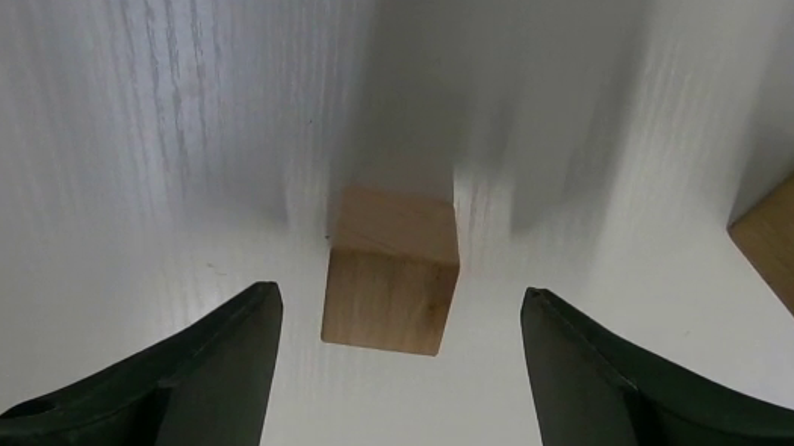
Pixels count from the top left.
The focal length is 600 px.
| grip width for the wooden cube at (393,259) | 0.03m |
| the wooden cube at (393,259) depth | 0.13m |
